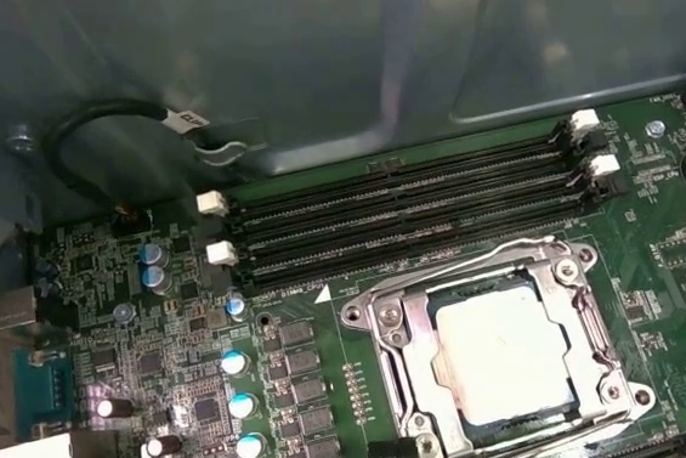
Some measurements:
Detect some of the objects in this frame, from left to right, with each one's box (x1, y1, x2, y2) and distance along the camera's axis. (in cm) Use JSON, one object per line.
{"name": "black cable", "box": [42, 100, 168, 214], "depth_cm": 13.6}
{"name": "blue-topped capacitor", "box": [140, 243, 169, 267], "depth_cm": 17.6}
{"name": "blue-topped capacitor", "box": [141, 266, 172, 295], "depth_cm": 17.3}
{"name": "blue-topped capacitor", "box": [221, 350, 250, 375], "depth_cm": 16.5}
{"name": "blue-topped capacitor", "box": [225, 292, 248, 322], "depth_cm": 17.1}
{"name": "blue-topped capacitor", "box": [228, 394, 259, 419], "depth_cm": 16.2}
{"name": "black RAM slot", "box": [242, 136, 557, 219], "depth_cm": 19.6}
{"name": "black RAM slot", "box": [242, 163, 568, 245], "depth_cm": 19.1}
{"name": "black RAM slot", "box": [242, 157, 572, 233], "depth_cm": 19.4}
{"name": "black RAM slot", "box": [246, 200, 583, 293], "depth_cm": 19.0}
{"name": "black RAM slot", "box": [250, 177, 572, 266], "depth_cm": 18.8}
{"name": "black RAM slot", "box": [254, 194, 565, 273], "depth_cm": 18.9}

